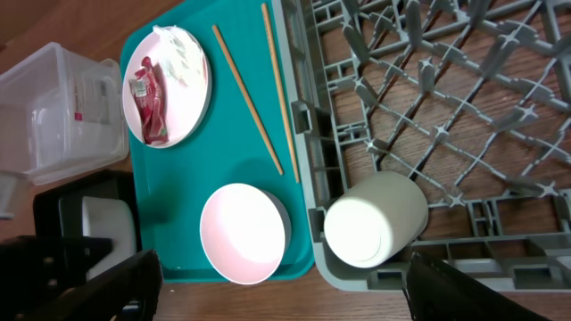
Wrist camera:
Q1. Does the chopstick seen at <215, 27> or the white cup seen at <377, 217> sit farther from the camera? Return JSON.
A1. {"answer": "chopstick"}

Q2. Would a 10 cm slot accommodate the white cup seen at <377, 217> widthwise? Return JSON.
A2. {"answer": true}

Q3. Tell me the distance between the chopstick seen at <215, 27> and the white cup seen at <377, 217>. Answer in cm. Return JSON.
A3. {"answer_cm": 35.7}

